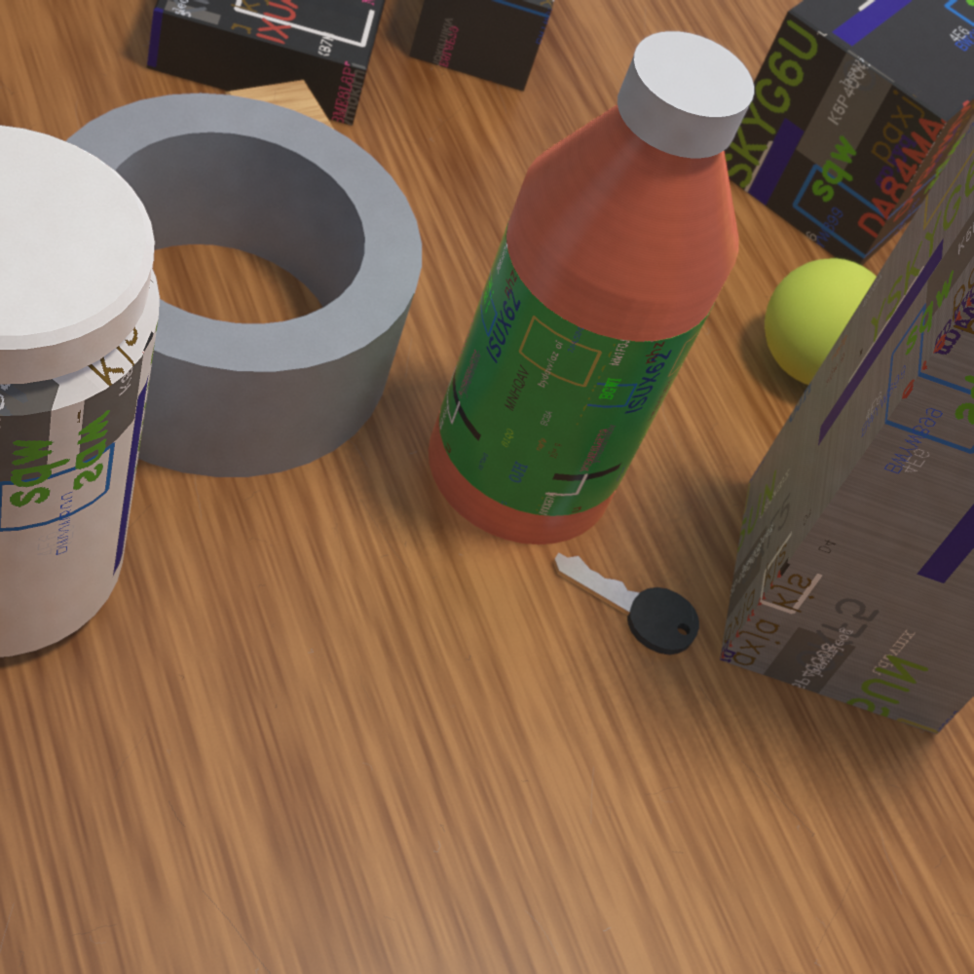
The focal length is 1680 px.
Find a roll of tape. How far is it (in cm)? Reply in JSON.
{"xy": [285, 220], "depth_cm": 52.8}
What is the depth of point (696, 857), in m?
0.453
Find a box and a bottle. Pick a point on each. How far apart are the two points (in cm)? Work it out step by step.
Box: at (856, 117), depth ≈ 57.8 cm
Bottle: at (595, 298), depth ≈ 42.1 cm
Offset across the image ≈ 12.8 cm
Depth offset = 57.8 − 42.1 = 15.7 cm
Straight-line distance = √(offset across the image² + depth offset²) = √(12.8² + 15.7²) = 20.3 cm
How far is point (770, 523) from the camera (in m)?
0.488
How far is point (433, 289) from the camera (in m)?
0.555
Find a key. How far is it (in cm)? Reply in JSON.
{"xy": [641, 609], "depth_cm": 49.4}
